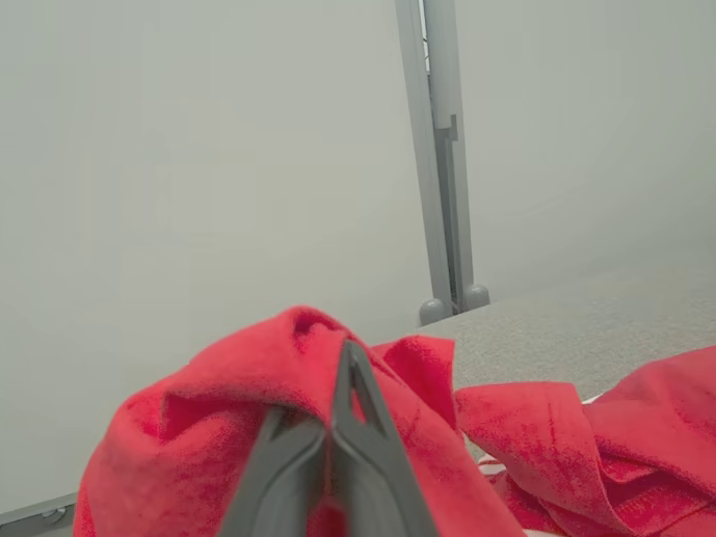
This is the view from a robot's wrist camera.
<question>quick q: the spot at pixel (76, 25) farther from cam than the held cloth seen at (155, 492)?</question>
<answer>yes</answer>
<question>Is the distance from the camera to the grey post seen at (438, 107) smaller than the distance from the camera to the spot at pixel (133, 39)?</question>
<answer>no</answer>
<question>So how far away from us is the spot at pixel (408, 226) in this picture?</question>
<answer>77cm</answer>
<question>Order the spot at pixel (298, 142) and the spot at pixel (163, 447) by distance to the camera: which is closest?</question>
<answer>the spot at pixel (163, 447)</answer>
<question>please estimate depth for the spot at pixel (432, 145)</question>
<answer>74cm</answer>
